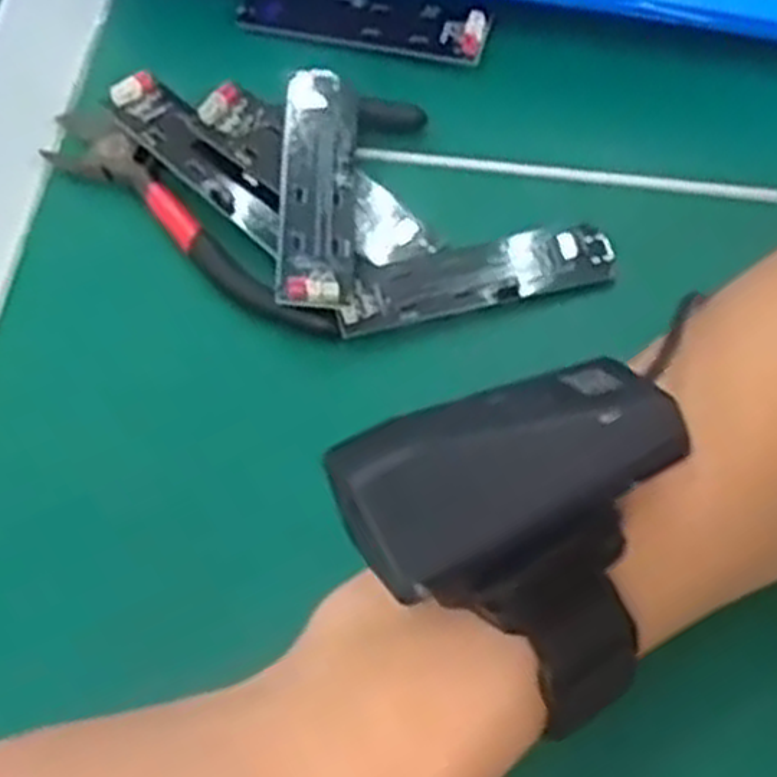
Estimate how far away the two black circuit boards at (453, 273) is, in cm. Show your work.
Edge pixels: (287, 85), (613, 277)
Actual size ≈ 12.6 cm
Size in the image = √((613 - 287)² + (277 - 85)²) = 378 px
Focal length ≈ 1060 px
Depth = focal length × actual size / size in the image = 1060 × 12.6 / 378 = 35.3 cm
